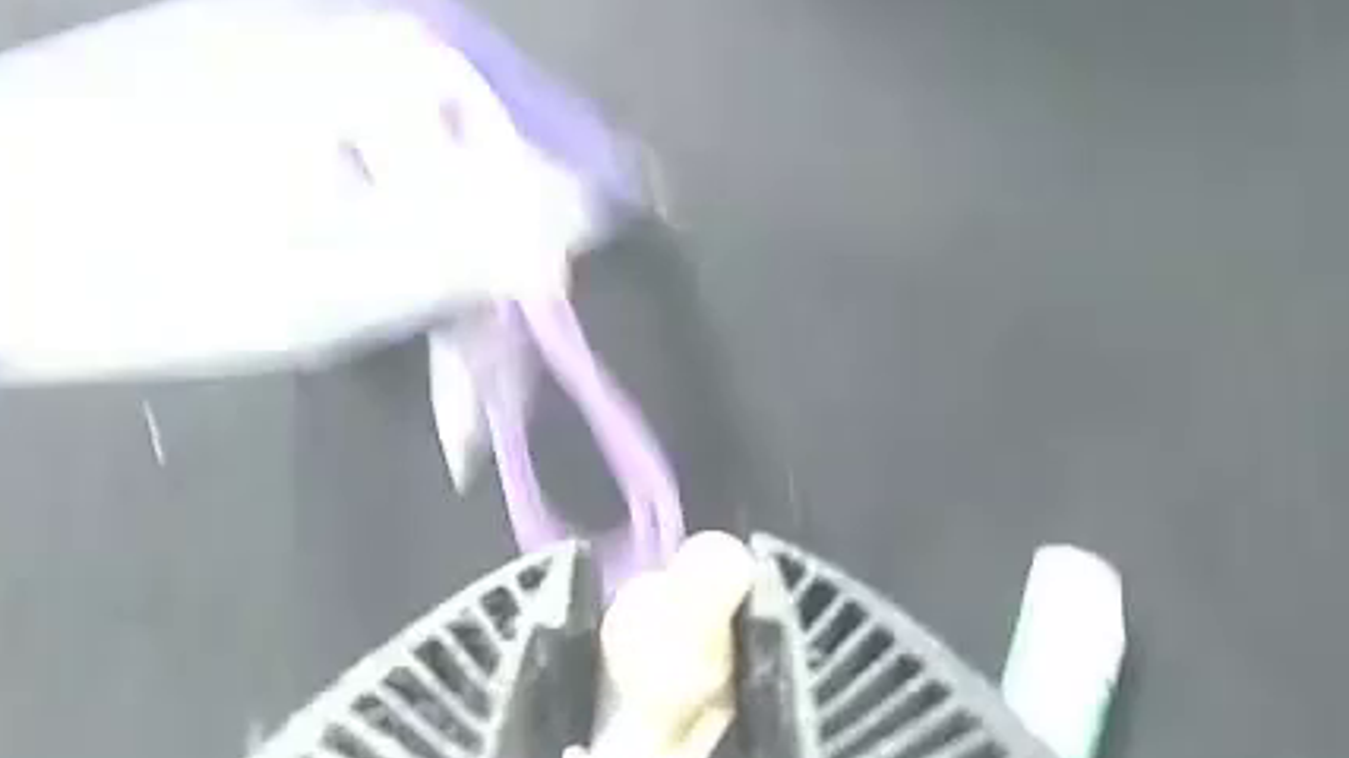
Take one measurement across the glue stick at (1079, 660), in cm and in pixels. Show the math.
True size ~ 2.4 cm
Edges: (1013, 644), (1123, 671)
Size in pixels = sqrt((1123 - 1013)**2 + (671 - 644)**2) = 113 px
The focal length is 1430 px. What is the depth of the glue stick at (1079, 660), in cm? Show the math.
Distance = focal length * true size / size in pixels = 1430 * 2.4 / 113 = 30.4 cm
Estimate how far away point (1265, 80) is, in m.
0.393
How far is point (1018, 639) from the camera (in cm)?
32.6
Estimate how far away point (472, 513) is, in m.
0.399
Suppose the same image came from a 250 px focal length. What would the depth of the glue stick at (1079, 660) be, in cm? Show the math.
Distance = focal length * true size / size in pixels = 250 * 2.4 / 113 = 5.3 cm
